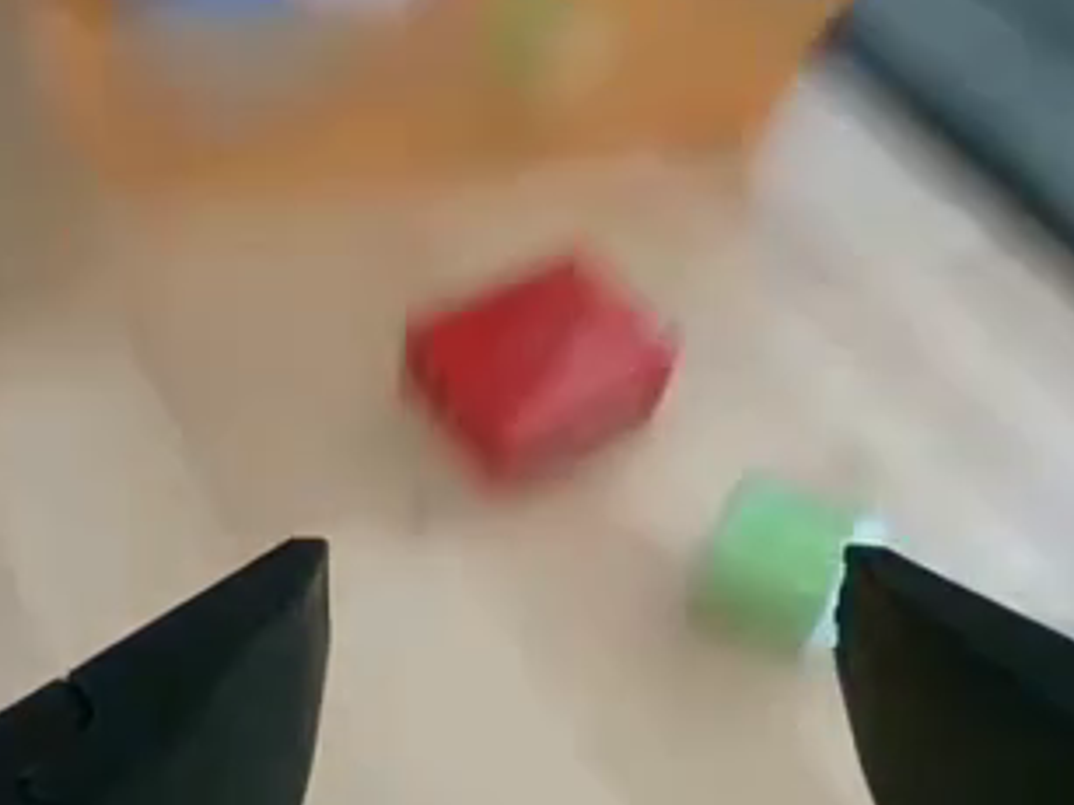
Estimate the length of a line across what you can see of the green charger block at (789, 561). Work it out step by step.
Actual size ≈ 3.6 cm
Edges: (758, 643), (813, 500)
Size in pixels = √((813 − 758)² + (643 − 500)²) = 153 px
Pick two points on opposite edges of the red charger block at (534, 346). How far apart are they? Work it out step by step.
Actual size ≈ 4.9 cm
Edges: (508, 284), (581, 454)
Size in pixels = √((581 − 508)² + (454 − 284)²) = 185 px
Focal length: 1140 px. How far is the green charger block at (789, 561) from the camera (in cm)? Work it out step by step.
Distance = focal length × actual size / size in pixels = 1140 × 3.6 / 153 = 26.8 cm
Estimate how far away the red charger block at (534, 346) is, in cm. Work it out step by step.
Distance = focal length × actual size / size in pixels = 1140 × 4.9 / 185 = 30.2 cm
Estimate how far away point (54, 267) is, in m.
0.323
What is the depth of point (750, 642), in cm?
27.5
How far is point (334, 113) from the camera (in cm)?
33.6
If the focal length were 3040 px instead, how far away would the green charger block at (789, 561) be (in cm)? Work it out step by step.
Distance = focal length × actual size / size in pixels = 3040 × 3.6 / 153 = 71.5 cm
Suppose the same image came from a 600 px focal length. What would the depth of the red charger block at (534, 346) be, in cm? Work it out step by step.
Distance = focal length × actual size / size in pixels = 600 × 4.9 / 185 = 15.9 cm
